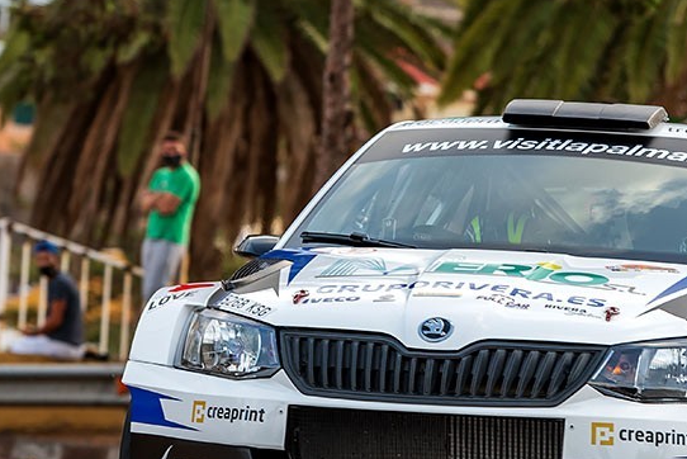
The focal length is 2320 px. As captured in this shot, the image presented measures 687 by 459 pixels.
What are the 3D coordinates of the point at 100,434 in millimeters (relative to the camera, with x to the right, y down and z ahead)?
(-1764, 1488, 16872)

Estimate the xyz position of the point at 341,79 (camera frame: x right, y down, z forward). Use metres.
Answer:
(-0.01, -1.14, 17.64)

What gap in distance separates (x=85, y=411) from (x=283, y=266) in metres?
9.81

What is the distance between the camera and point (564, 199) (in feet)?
25.5

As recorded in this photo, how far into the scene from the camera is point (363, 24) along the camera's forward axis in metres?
34.4

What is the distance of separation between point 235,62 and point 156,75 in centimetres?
124

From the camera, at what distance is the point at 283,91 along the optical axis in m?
33.1

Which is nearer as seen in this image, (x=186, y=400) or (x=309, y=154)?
(x=186, y=400)

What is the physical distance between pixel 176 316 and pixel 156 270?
11.4 m

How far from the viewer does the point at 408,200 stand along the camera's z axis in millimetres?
7946

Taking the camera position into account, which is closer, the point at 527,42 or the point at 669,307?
the point at 669,307

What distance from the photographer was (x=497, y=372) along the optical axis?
642cm

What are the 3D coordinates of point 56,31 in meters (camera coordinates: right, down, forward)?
(-2.67, -1.84, 21.72)

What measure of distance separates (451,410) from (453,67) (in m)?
25.4

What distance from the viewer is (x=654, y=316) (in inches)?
257

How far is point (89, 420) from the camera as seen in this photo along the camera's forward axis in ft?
55.1

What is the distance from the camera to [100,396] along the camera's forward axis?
1607cm

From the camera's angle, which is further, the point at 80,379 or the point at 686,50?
the point at 686,50

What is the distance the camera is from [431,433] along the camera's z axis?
646 cm

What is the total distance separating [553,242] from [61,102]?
23.7m

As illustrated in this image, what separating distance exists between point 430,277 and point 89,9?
47.3ft

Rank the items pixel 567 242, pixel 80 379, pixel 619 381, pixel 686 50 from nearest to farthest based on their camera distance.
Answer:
1. pixel 619 381
2. pixel 567 242
3. pixel 80 379
4. pixel 686 50

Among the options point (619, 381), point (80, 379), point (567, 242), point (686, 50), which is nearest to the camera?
point (619, 381)
